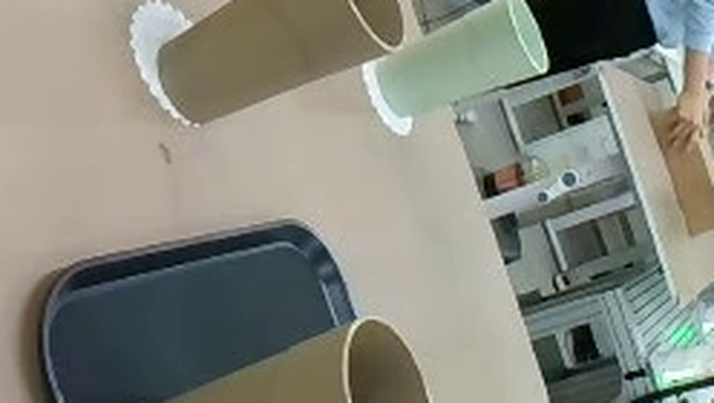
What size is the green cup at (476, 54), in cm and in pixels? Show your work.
True size ≈ 16.7 cm
Edge pixels: (384, 94), (538, 28)
Size in the image = √((538 − 384)² + (94 − 28)²) = 168 px
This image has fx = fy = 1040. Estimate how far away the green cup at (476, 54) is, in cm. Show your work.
Distance from the camera = focal length × true size / size in the image = 1040 × 16.7 / 168 = 103.4 cm
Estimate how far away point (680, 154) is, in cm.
259.0
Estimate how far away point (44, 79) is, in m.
0.577
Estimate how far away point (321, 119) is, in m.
0.888
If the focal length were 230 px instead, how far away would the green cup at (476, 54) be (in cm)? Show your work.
Distance from the camera = focal length × true size / size in the image = 230 × 16.7 / 168 = 22.9 cm
